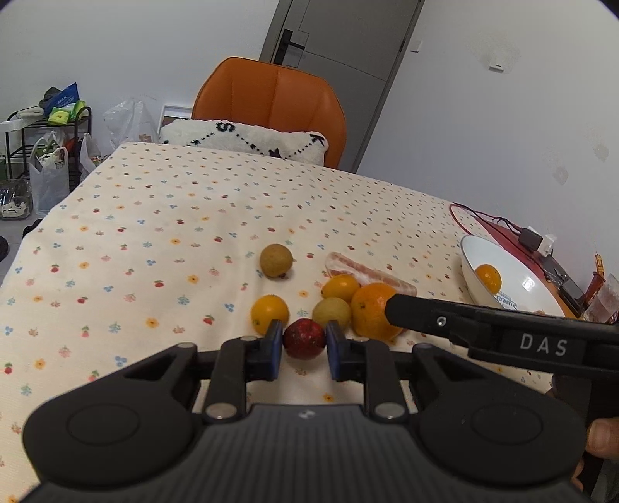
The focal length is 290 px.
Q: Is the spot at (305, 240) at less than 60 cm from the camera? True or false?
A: true
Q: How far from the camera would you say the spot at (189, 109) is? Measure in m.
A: It's roughly 1.48 m from the lens.
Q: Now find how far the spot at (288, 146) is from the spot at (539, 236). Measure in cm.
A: ~75 cm
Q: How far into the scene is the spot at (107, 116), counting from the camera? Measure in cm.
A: Approximately 112 cm.
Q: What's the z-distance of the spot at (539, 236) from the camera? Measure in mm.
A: Its depth is about 577 mm.
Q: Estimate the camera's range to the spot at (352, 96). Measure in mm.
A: Estimated at 1684 mm.
